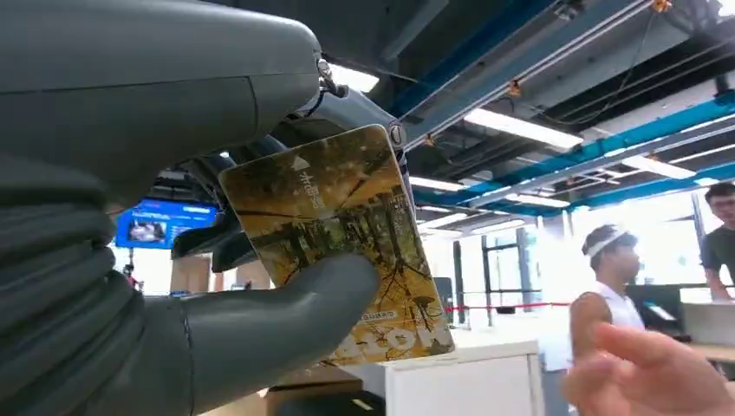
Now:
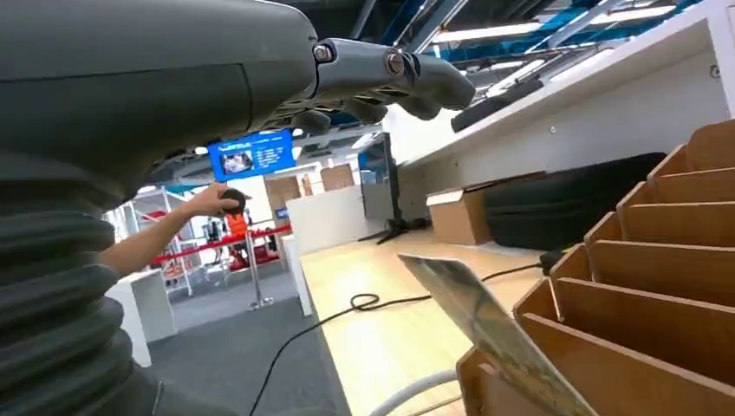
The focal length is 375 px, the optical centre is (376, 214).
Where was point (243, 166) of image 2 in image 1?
[153, 237]
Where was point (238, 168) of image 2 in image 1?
[146, 238]
